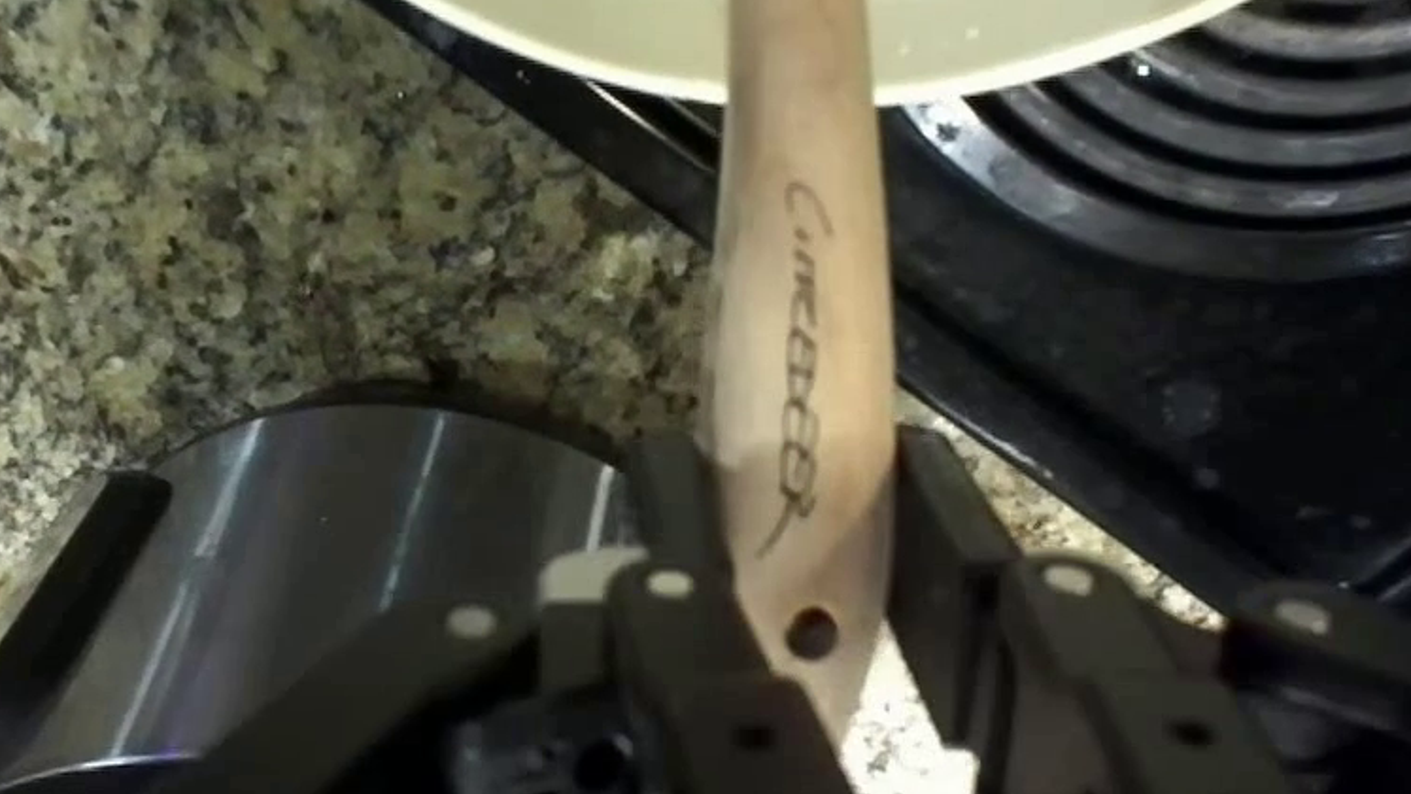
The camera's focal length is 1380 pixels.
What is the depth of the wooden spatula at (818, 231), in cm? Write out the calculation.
Actual size: about 2.0 cm
Edge pixels: (716, 231), (888, 231)
Size in the image = 888 - 716 = 172 px
Distance from the camera = focal length * actual size / size in the image = 1380 * 2.0 / 172 = 16.0 cm
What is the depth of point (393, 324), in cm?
42.5
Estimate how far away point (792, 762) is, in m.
0.095
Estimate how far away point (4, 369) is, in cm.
44.9
